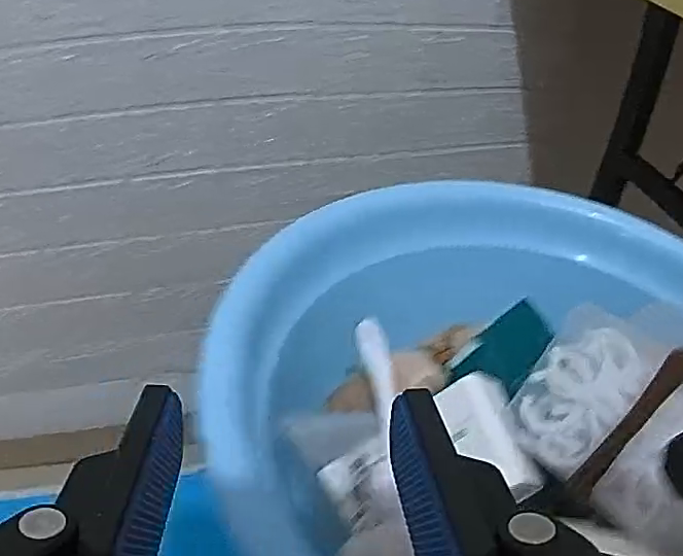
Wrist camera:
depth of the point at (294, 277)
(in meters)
0.245

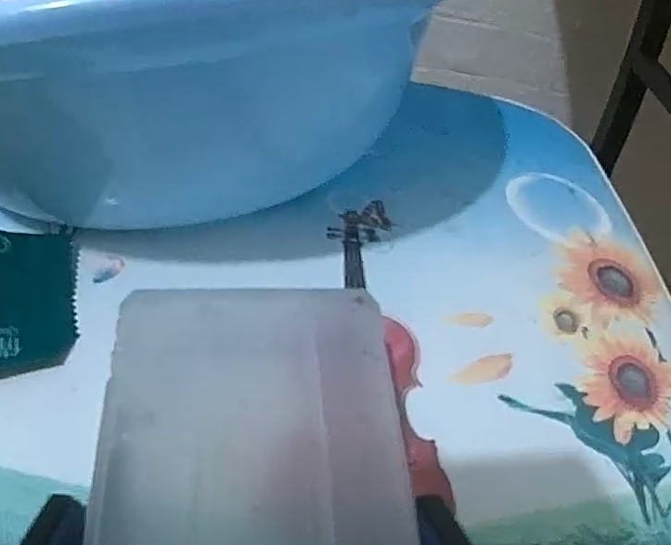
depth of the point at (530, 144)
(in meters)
0.265

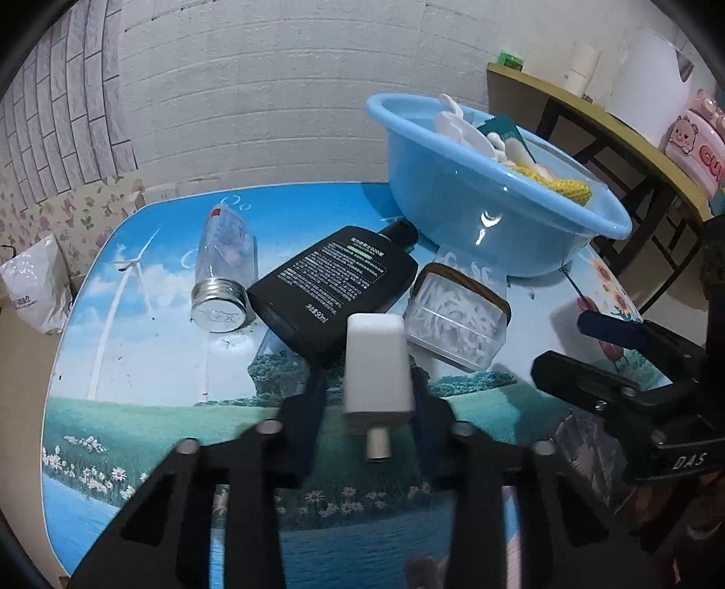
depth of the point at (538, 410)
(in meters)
0.137

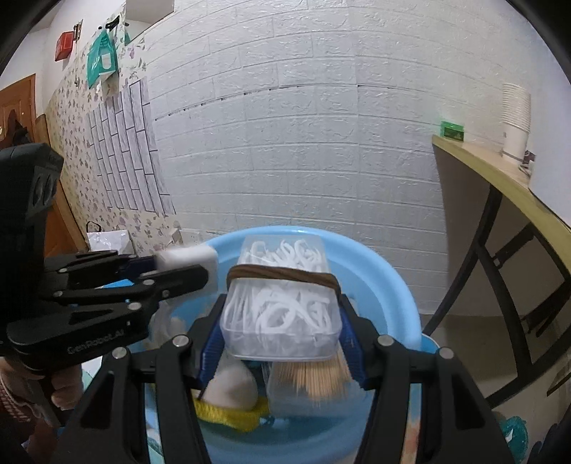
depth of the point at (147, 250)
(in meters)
1.081

